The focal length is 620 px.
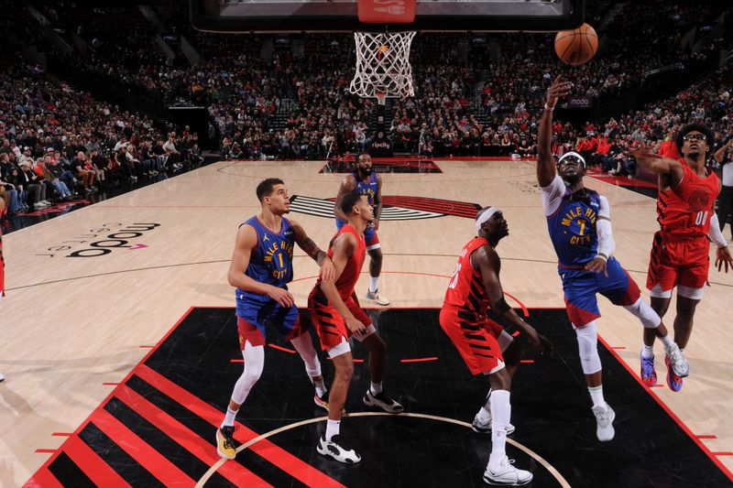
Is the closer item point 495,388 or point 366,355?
point 495,388

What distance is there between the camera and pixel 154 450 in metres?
4.03

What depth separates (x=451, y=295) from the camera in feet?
12.9

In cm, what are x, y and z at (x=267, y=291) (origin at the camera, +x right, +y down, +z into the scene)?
(-62, 30, 388)

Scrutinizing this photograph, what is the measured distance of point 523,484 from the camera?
11.9ft

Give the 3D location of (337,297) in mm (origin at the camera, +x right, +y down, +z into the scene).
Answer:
(-179, 330, 3857)

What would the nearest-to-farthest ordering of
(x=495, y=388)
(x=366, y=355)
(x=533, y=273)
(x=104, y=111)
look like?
(x=495, y=388) < (x=366, y=355) < (x=533, y=273) < (x=104, y=111)

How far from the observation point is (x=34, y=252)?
9.33 metres

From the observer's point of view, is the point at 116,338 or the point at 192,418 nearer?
the point at 192,418

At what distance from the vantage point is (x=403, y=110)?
26578 mm

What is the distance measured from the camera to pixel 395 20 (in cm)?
408

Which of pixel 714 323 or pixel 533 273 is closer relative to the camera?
pixel 714 323

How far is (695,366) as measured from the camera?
17.5 ft

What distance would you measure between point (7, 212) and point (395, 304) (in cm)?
900

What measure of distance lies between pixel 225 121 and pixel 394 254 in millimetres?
19358

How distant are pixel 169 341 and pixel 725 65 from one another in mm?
27026

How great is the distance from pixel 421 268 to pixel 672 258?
406cm

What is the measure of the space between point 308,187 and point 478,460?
1286 cm

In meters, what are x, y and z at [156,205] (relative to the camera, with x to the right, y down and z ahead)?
(-4.64, -0.85, 13.70)

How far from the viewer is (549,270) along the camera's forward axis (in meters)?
8.35

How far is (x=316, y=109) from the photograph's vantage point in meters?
27.2

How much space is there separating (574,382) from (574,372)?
20cm

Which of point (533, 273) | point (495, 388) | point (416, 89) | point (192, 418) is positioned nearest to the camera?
point (495, 388)
